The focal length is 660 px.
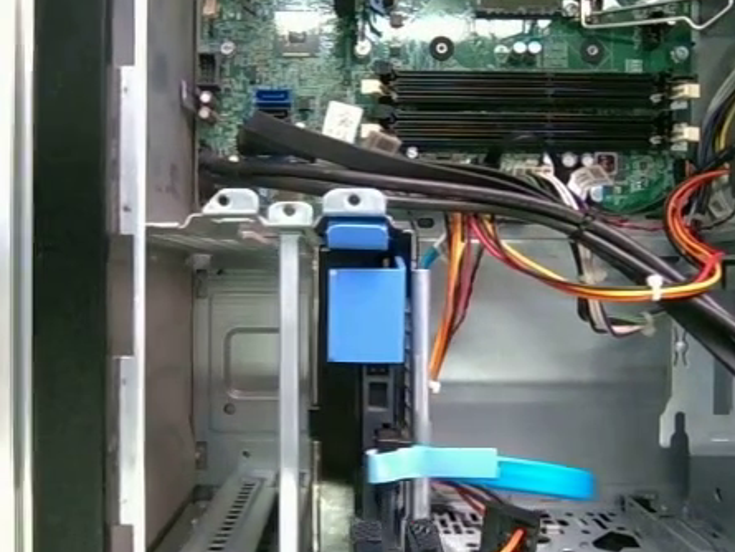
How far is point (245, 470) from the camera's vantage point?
12.95 inches

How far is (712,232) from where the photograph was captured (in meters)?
0.301

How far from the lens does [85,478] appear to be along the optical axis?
162mm

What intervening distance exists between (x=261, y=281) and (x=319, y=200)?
80 mm

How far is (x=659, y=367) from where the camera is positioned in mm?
341

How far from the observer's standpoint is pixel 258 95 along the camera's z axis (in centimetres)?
31.7

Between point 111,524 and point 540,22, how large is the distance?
0.290m

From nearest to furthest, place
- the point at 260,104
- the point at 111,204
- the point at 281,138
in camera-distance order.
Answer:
the point at 111,204
the point at 281,138
the point at 260,104

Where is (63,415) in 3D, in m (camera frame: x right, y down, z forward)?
(-0.077, 0.035, 0.162)

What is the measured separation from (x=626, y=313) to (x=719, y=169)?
78mm

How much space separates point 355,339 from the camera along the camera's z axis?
0.590 feet

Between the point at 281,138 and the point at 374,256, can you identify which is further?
the point at 281,138

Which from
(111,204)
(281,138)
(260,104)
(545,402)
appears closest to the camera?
(111,204)

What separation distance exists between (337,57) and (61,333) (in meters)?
0.210

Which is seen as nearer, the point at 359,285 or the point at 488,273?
the point at 359,285

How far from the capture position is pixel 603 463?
33.9 centimetres

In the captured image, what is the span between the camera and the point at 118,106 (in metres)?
0.169

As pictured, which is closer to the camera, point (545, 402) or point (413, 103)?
point (413, 103)

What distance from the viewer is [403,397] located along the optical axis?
18.9cm

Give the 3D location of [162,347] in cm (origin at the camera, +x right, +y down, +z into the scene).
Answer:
(-8.6, 3.0, 27.1)

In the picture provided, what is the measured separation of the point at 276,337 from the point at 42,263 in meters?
0.179

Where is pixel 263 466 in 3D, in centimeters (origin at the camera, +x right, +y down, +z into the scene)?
(-5.3, 9.7, 33.0)

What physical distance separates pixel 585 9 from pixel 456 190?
14.0 cm
